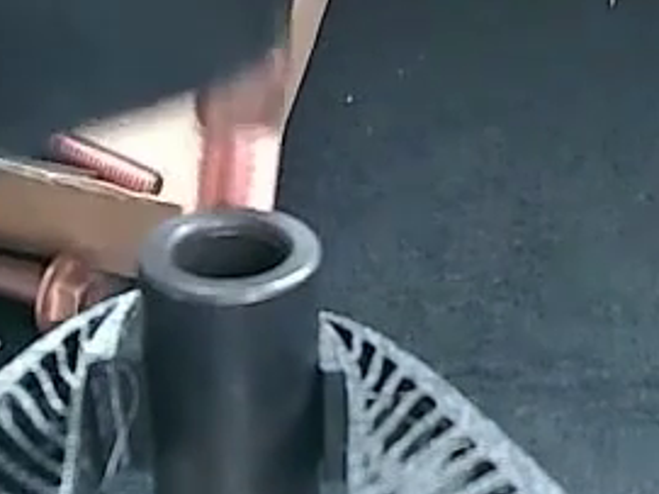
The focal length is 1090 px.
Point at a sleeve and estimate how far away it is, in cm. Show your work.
Position in the image: (227, 388)
Opposite edges: (142, 389), (322, 389)
Size in pixels = 322 − 142 = 180 px
Real size ≈ 2.0 cm
Depth = focal length × real size ÷ size in pixels = 1090 × 2.0 ÷ 180 = 12.1 cm
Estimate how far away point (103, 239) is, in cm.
25.7
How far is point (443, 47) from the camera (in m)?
0.327
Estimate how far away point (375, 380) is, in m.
0.119
